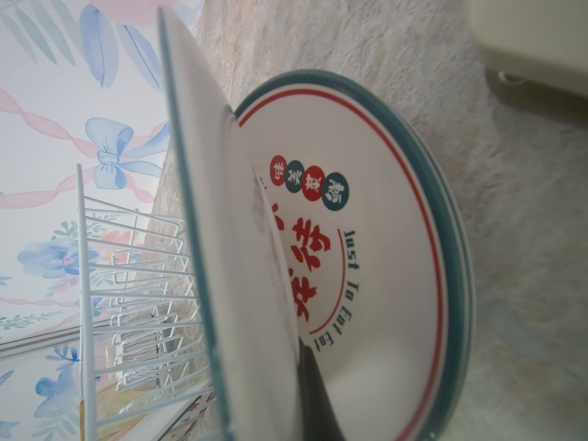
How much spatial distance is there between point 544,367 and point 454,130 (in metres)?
0.081

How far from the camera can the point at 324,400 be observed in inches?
2.65

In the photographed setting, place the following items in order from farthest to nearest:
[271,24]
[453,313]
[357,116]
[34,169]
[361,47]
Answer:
[34,169] → [271,24] → [361,47] → [357,116] → [453,313]

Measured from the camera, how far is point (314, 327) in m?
0.141

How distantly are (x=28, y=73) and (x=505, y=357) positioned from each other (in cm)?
49.0

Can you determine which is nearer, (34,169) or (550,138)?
(550,138)

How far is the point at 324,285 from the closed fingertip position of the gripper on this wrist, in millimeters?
49

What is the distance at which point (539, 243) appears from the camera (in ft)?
0.272

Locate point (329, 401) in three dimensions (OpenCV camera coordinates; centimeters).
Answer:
(0.9, 4.6, 6.7)

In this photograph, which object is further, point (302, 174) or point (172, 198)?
point (172, 198)

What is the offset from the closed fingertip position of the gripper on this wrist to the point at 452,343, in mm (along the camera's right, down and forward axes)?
(53, -15, -16)

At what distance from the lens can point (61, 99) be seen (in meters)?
0.320

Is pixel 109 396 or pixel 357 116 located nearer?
pixel 357 116

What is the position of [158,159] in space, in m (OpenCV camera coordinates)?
(-0.250, -0.105, 0.445)

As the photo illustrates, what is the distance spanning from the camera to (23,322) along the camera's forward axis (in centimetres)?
64.2

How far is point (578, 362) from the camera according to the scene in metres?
0.078

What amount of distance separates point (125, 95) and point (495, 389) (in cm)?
46.7

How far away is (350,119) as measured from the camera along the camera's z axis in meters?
0.102

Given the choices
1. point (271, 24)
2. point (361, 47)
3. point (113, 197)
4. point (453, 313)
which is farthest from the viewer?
point (113, 197)

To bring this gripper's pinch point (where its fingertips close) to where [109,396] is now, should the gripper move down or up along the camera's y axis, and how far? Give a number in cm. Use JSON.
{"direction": "down", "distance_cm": 20.9}

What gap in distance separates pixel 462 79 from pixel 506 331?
88mm

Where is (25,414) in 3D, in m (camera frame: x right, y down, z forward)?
(-0.722, 0.489, 0.634)

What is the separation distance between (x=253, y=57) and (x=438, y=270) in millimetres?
206

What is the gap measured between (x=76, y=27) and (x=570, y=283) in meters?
0.450

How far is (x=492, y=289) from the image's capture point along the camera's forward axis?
0.092m

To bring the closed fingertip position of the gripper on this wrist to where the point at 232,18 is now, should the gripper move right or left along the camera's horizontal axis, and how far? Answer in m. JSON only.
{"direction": "left", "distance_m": 0.053}

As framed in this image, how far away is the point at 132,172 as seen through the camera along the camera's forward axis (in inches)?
17.53
